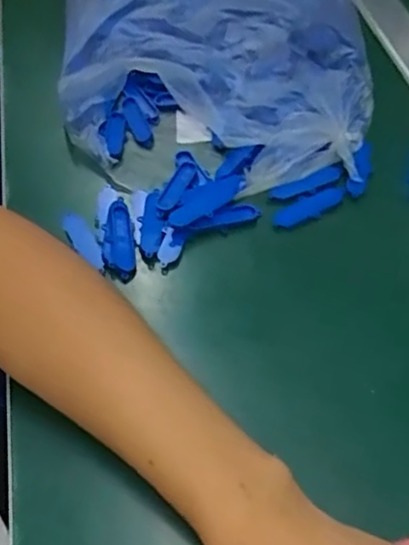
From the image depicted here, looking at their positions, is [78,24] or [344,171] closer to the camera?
[344,171]

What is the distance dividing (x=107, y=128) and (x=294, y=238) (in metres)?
0.180

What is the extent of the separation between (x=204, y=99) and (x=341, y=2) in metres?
0.173

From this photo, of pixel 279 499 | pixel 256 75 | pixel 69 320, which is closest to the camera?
pixel 279 499

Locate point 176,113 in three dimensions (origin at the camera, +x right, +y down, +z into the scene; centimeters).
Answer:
(-2.2, -12.7, 48.3)

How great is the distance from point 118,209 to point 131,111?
114 mm

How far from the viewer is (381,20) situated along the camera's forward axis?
59.8cm

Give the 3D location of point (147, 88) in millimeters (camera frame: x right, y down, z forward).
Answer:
(-46, -150, 493)

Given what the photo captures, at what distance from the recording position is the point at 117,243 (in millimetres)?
421

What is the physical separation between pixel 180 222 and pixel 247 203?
5.3 cm

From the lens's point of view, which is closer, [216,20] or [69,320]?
[69,320]

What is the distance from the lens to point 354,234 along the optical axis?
434mm

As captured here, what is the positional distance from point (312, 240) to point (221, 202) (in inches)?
2.74

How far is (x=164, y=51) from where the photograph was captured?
491 millimetres

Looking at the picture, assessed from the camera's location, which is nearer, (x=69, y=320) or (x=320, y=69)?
(x=69, y=320)

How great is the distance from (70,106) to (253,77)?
0.491ft

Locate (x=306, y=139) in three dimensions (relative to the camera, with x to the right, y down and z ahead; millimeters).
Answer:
(74, -98, 445)

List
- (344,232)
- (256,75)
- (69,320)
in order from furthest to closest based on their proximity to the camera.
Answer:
(256,75), (344,232), (69,320)

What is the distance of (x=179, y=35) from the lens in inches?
20.13

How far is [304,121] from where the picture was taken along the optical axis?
442mm

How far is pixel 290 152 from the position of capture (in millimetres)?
449

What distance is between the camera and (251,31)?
50.9 cm

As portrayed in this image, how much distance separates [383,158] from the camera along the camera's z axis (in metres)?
0.492
